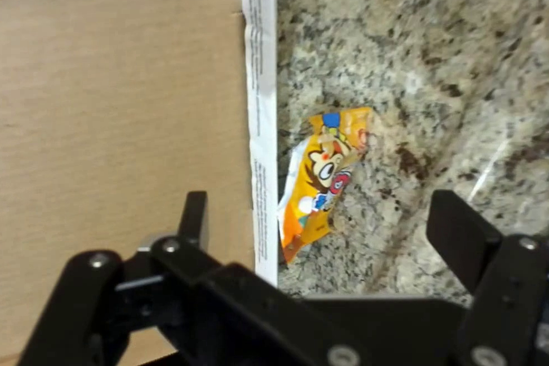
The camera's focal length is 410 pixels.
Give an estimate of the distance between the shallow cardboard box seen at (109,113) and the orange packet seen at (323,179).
approximately 6.0 inches
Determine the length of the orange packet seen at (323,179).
approximately 5.0 inches
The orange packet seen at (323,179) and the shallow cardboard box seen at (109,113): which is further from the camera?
the orange packet
